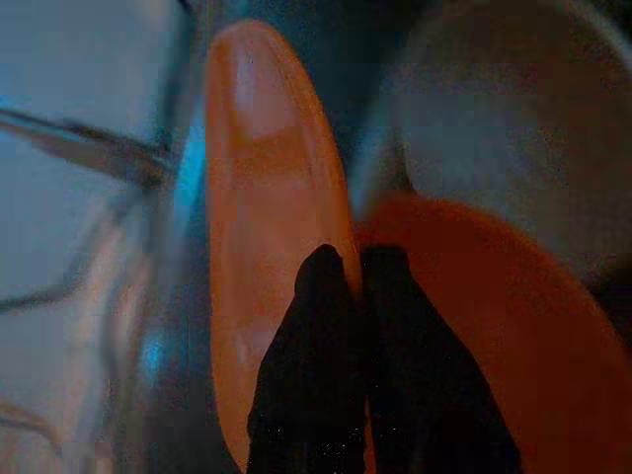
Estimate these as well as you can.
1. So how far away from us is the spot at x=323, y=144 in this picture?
I'd say 0.092 m.
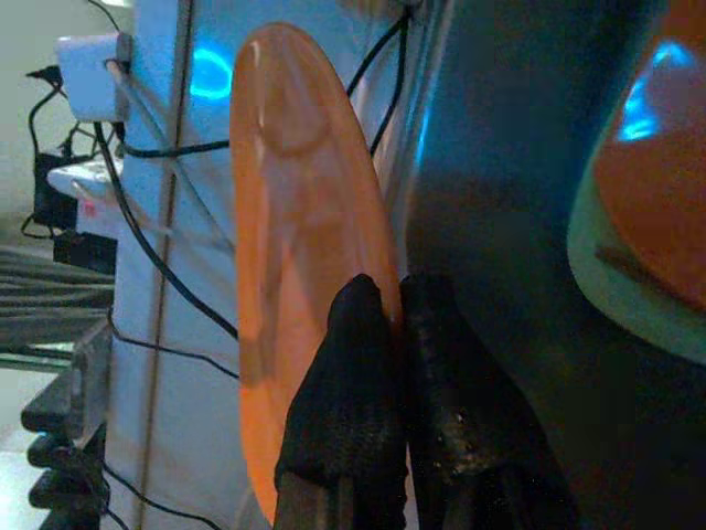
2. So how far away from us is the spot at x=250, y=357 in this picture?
I'd say 0.265 m.
